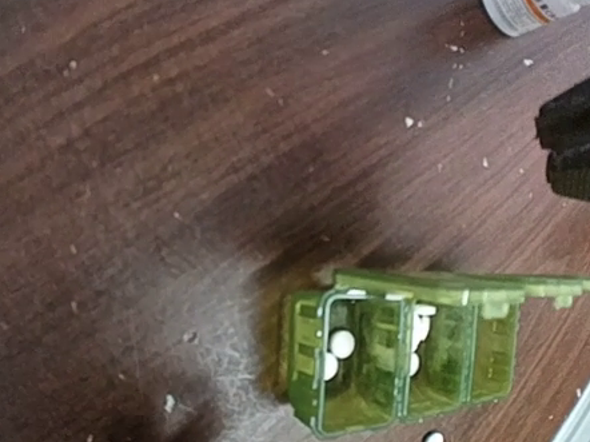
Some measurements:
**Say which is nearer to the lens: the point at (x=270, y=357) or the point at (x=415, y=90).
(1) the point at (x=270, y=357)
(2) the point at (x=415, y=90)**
(1) the point at (x=270, y=357)

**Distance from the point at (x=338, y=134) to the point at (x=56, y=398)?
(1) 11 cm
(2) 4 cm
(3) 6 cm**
(1) 11 cm

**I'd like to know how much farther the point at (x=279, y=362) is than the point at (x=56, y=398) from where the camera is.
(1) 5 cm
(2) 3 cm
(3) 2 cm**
(2) 3 cm

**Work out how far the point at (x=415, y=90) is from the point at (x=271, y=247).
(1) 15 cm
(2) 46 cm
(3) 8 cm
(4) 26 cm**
(3) 8 cm

